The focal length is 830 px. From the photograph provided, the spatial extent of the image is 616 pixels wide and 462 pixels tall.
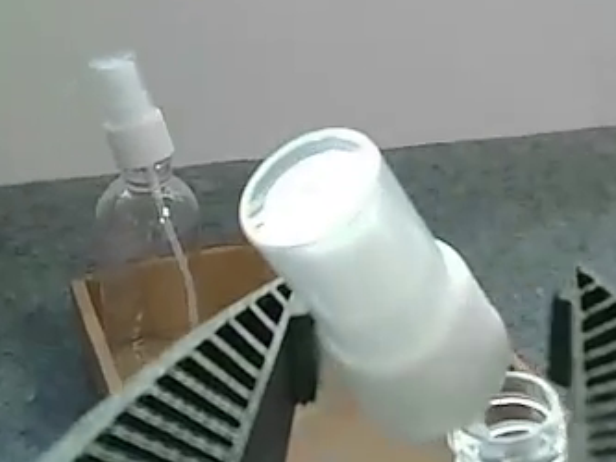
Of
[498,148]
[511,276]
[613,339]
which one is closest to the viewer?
[613,339]

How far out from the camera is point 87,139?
20.12 inches

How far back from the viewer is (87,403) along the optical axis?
36.2 cm

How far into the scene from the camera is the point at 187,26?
1.607 ft

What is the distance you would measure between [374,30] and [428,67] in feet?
0.169

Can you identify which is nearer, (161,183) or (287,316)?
(287,316)

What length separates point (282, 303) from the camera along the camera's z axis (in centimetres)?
12.5

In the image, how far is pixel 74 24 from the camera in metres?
0.470

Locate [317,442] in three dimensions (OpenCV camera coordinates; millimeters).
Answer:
(4, 84, 344)

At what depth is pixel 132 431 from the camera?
98 millimetres

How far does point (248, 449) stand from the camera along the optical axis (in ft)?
0.333

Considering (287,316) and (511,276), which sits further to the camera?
(511,276)

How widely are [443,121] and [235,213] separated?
18.3 cm

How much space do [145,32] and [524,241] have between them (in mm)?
249

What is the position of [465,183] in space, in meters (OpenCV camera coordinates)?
(0.099, -0.029, 0.517)

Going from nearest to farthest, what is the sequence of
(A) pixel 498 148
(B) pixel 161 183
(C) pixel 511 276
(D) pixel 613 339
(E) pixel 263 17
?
1. (D) pixel 613 339
2. (B) pixel 161 183
3. (C) pixel 511 276
4. (E) pixel 263 17
5. (A) pixel 498 148

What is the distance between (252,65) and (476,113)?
17.4 cm

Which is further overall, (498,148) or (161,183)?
(498,148)

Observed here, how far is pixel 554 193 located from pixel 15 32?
32.8 cm

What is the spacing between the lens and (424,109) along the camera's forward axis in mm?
574

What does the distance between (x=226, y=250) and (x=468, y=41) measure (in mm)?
258

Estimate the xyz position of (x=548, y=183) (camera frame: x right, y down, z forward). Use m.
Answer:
(0.153, -0.030, 0.521)

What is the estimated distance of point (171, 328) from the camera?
39.1 centimetres
